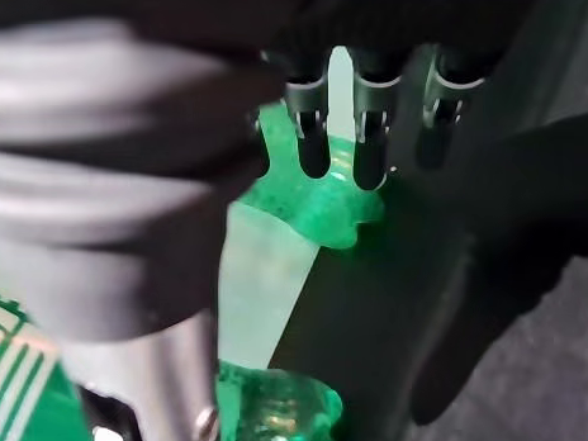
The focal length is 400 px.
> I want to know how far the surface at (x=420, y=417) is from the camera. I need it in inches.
5.5 in
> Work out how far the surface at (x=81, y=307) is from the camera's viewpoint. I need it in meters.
0.061 m
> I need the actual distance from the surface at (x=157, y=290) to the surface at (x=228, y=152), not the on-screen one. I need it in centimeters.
2.4 cm
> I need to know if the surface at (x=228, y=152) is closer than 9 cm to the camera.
Yes
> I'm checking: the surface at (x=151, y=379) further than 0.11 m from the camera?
No
